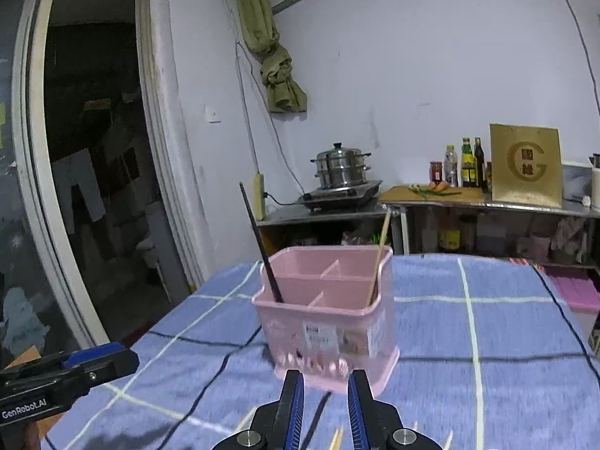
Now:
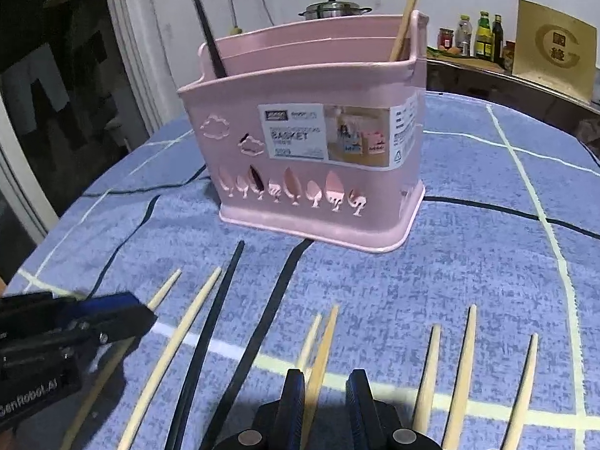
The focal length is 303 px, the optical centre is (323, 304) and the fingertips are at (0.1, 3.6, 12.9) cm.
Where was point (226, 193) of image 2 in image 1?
[280, 361]
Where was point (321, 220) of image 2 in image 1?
[337, 381]
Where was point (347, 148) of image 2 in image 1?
[348, 348]
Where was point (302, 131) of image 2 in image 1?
[326, 339]
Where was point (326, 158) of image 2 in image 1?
[338, 352]
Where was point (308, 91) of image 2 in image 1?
[328, 321]
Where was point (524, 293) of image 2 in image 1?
[448, 412]
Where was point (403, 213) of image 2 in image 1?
[384, 369]
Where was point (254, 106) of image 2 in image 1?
[300, 321]
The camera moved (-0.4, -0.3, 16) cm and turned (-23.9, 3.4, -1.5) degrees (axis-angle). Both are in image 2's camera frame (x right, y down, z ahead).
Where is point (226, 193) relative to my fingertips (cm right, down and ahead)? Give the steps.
Match in image 1: (280, 361)
Lens distortion: too large to triangulate
Estimated depth ≈ 20.2 cm
Right of the camera ≈ -7.1 cm
Down from the camera ≈ -8.1 cm
From the fingertips = (right, down, depth) − fingertips = (-7.1, -8.1, 20.2) − (0.1, 3.6, 12.9) = (-7.2, -11.7, 7.3) cm
Between the fingers? no
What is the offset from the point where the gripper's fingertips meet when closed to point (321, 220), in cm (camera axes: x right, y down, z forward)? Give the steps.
Match in image 1: (337, 381)
Lens distortion: too large to triangulate
Estimated depth ≈ 18.3 cm
Right of the camera = (x − centre x) × depth / focal length = (321 − 323) × 18.3 / 303 = -0.1 cm
Down from the camera = (y − centre y) × depth / focal length = (220 − 304) × 18.3 / 303 = -5.1 cm
From the fingertips = (right, down, depth) − fingertips = (-0.1, -5.1, 18.3) − (0.1, 3.6, 12.9) = (-0.2, -8.7, 5.4) cm
Between the fingers? no
